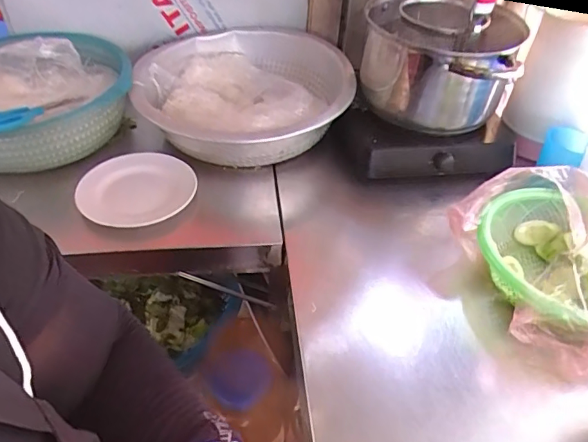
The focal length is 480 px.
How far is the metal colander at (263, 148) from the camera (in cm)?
82.6
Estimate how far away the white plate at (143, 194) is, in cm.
70.5
